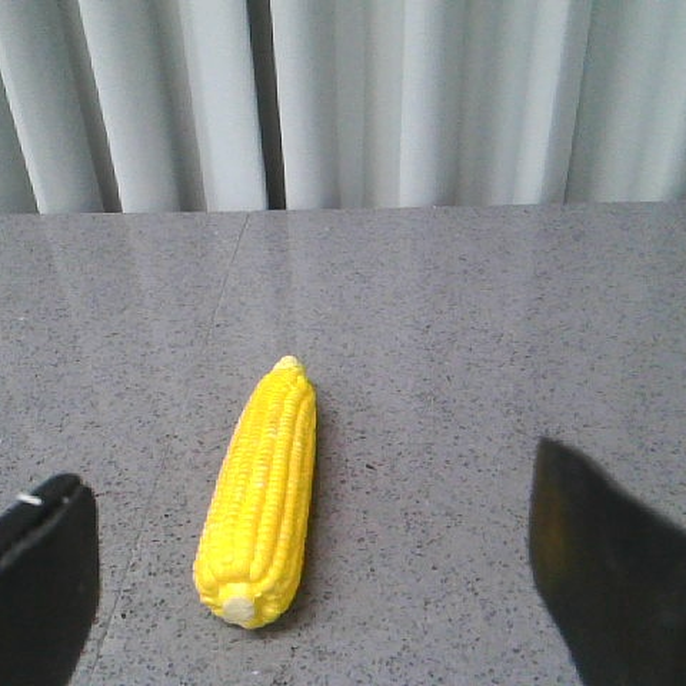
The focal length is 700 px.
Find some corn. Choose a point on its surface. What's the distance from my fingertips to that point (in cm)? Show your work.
Where the fingertips would meet: pixel (322, 519), depth ≈ 11.7 cm
Corn: pixel (253, 539), depth ≈ 31.2 cm
Ahead = object depth - fingertip depth = 31.2 - 11.7 = 19.5 cm
Right of the fingertips ≈ -2.5 cm
Down from the fingertips ≈ 6.2 cm
Straight-line distance = √(ahead² + right² + down²) = √(19.5² + (-2.5)² + 6.2²) = 20.6 cm
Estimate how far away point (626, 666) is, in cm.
8.8
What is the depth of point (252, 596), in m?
0.305
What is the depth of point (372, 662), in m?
0.313
